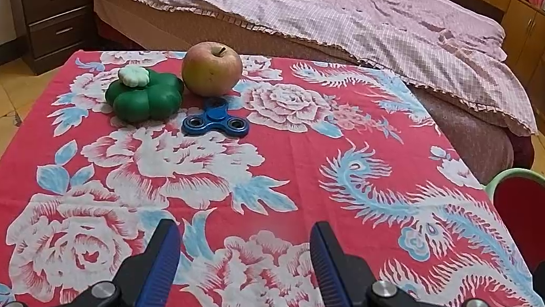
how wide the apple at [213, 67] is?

7.2 cm

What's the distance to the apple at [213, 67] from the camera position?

Estimated at 36.6 cm.

